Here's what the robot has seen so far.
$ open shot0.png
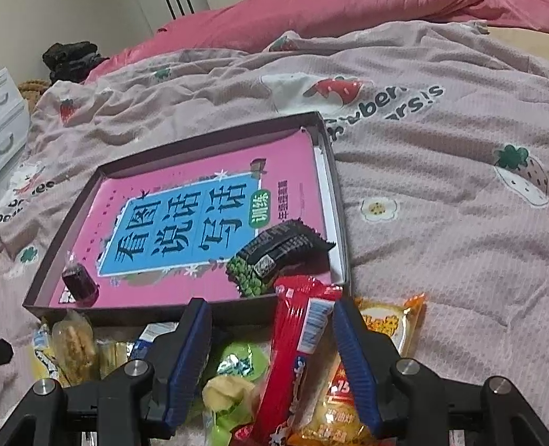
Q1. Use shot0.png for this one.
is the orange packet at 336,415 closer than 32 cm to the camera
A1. yes

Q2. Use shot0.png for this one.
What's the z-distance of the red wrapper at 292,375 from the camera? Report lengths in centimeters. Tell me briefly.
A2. Roughly 15.2 cm.

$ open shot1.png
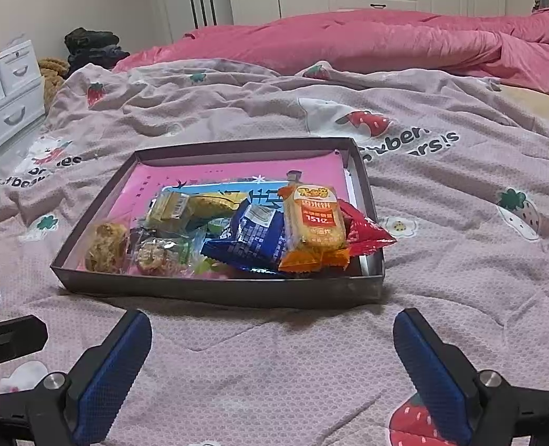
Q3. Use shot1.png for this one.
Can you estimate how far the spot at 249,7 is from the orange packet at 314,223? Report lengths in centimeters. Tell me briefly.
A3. Looks like 265.6 cm.

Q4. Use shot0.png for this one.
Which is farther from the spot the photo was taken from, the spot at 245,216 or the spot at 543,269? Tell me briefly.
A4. Probably the spot at 245,216.

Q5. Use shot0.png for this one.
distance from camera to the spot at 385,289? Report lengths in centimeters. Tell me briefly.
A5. Approximately 19.9 cm.

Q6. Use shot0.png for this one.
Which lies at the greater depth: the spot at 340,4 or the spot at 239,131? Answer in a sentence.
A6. The spot at 340,4 is deeper.

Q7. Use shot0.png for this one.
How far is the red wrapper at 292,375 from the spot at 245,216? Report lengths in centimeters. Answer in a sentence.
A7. It comes to 16.5 cm.

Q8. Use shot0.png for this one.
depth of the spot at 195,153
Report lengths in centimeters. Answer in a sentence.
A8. Its depth is about 38.0 cm.

